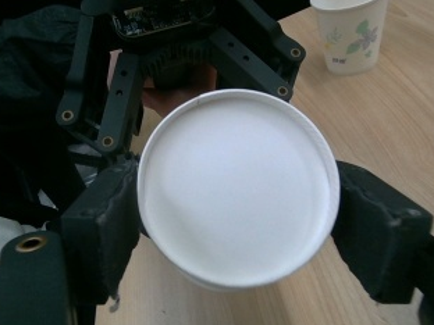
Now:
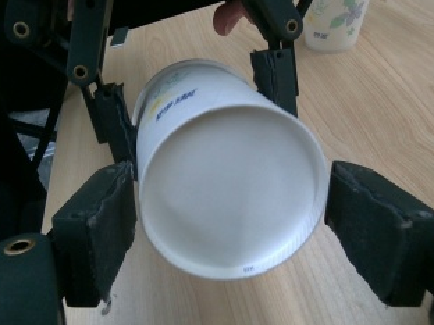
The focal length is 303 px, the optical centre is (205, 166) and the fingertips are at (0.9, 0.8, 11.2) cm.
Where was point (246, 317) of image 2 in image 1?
out of view
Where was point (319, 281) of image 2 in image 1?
[343, 297]
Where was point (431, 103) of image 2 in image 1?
out of view
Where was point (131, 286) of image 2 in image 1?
[176, 304]
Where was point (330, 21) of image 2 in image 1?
[346, 48]
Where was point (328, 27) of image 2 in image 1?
[345, 52]
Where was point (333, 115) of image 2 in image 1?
[354, 137]
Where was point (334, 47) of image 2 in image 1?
[354, 70]
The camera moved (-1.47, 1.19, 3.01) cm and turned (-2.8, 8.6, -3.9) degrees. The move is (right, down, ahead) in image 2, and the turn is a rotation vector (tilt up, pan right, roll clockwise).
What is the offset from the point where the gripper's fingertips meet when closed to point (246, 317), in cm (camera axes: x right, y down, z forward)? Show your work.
Match in image 1: out of view, so can't triangulate
Depth: about 17.7 cm
Right of the camera = (x - centre x) * depth / focal length = (246 - 205) * 17.7 / 303 = 2.4 cm
Down from the camera = (y - centre y) * depth / focal length = (317 - 166) * 17.7 / 303 = 8.8 cm
Offset = (right, down, depth) - fingertips = (2.4, 8.8, 17.7) - (0.9, 0.8, 11.2) = (1.5, 8.0, 6.5) cm
Between the fingers? no
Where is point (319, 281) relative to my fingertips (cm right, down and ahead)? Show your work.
Match in image 1: (343, 297)
Lens distortion: small
With the camera's turn undone = (343, 297) rotated by (2.8, -8.6, 3.9) degrees = (281, 280)
Parallax in x = 281 - 319 = -38 px
Pixels from centre = 281 - 205 = 76 px
Depth = (focal length * move right - pixels from centre * move ahead) / parallax = (303 * (-1.47) - 76 * 3.01) / (-38) = (-445.41 - 228.76) / (-38) = -674.17 / (-38) = 17.7 cm
Right of the camera = (x - centre x) * depth / focal length = (319 - 205) * 17.7 / 303 = 6.7 cm
Down from the camera = (y - centre y) * depth / focal length = (281 - 166) * 17.7 / 303 = 6.7 cm
Offset = (right, down, depth) - fingertips = (6.7, 6.7, 17.7) - (0.9, 0.8, 11.2) = (5.8, 5.9, 6.5) cm
Between the fingers? no
